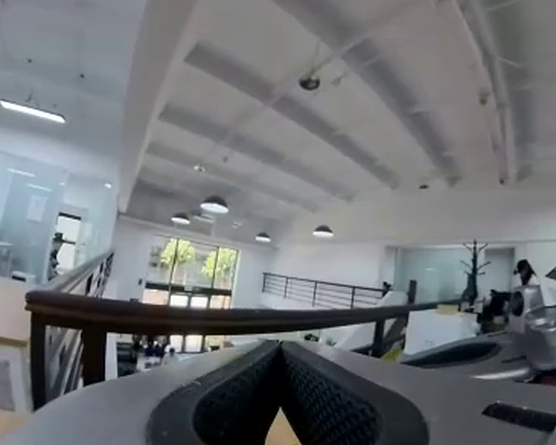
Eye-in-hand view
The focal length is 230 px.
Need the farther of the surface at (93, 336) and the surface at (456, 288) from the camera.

The surface at (456, 288)

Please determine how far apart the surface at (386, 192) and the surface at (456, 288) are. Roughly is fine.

2.9 m

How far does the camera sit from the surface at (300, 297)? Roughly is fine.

6.1 m

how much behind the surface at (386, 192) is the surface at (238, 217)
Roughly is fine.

1.0 m

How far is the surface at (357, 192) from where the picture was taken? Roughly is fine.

6.1 m

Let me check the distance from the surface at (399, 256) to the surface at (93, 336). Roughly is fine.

6.3 m

